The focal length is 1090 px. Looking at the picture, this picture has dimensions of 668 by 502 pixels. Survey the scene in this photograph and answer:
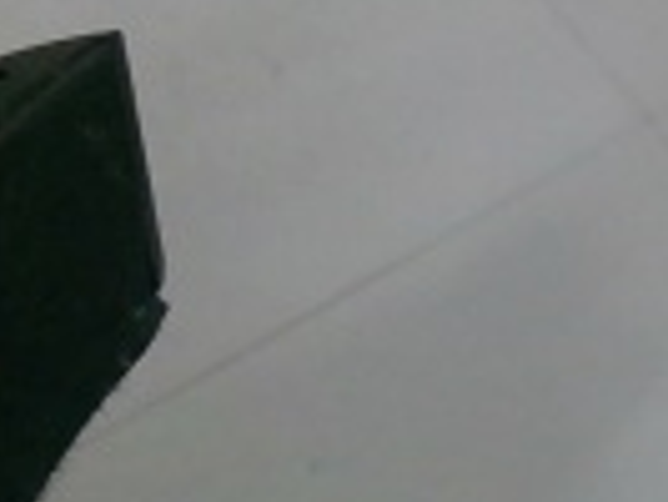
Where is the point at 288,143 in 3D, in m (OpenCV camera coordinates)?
(-0.008, -0.021, 0.220)

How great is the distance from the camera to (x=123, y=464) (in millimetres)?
192

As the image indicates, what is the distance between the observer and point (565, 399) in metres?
0.196

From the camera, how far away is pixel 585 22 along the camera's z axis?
236 millimetres

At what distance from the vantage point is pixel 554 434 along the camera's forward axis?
193 mm

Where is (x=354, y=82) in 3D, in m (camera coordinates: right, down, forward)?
(0.005, -0.034, 0.227)

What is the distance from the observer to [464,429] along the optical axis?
0.635 feet

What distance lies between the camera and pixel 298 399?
196 millimetres

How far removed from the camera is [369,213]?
0.699ft

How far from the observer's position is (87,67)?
0.273 ft

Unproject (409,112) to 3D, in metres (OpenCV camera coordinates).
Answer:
(0.016, -0.028, 0.224)

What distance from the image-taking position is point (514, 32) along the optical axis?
0.234 metres
